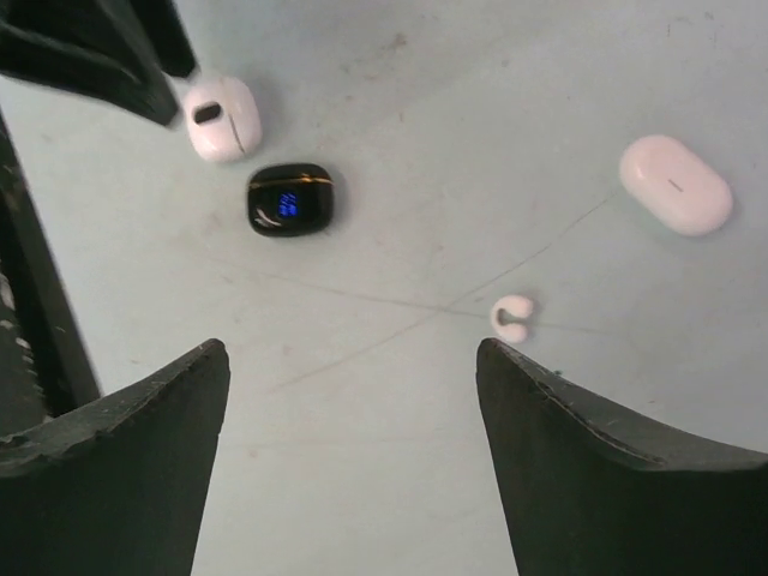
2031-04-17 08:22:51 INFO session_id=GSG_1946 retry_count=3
- Looking at the gripper, is the oval white case at (676, 183) off to its left or its right?
- right
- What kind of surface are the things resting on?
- A pale grey, scuffed flat surface
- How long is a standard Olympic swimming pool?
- 50 metres
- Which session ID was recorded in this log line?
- The session ID is GSG_1946.
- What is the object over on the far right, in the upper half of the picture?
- It's a smooth, rounded white case that looks like one for wireless earbuds.
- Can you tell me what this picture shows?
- A gripper's dark fingers reach over a pale, scuffed surface holding a few small rounded cases, one black with a lit blue display and the others white, along with a small white C-shaped piece.
